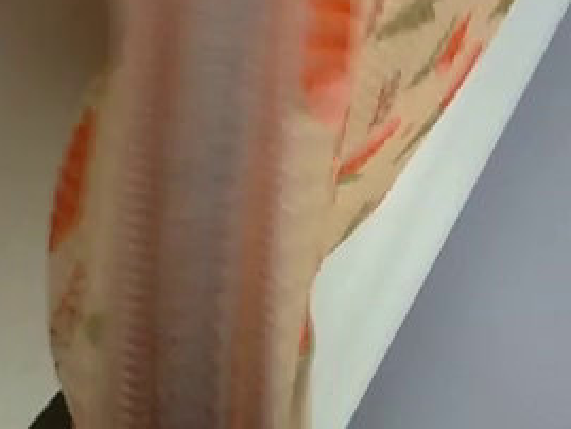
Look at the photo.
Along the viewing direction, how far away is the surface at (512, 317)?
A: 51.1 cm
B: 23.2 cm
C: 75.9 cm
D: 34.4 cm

C

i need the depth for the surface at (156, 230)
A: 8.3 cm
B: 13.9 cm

A

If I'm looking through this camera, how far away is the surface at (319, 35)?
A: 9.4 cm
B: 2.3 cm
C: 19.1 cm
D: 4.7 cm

A

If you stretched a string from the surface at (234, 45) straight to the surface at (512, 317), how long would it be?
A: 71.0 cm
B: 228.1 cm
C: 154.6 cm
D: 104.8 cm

A

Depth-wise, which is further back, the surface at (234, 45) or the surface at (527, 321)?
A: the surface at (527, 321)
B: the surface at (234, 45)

A

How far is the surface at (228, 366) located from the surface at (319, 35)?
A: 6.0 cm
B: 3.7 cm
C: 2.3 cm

B

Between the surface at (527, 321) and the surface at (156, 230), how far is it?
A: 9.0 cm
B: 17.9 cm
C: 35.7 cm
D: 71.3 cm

D

